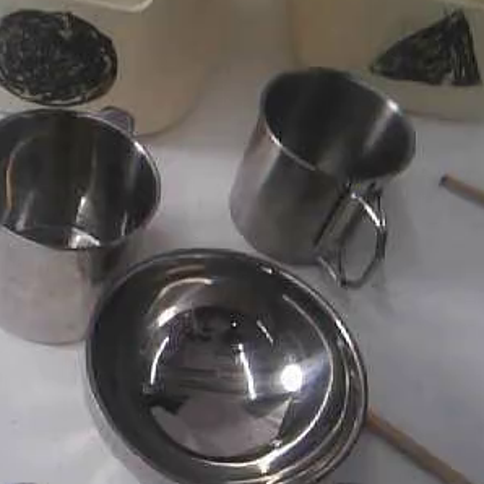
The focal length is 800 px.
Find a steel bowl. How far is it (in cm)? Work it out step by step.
Position in the image: (226, 374)
Endpoints: (86, 379), (366, 379)
Span in pixels = 366 − 86 = 280 px
Real span ≈ 11.4 cm
Distance from the camera = focal length × real span ÷ span in pixels = 800 × 11.4 ÷ 280 = 32.6 cm
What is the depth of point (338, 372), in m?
0.331
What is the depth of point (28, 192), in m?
0.380
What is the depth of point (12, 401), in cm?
35.8
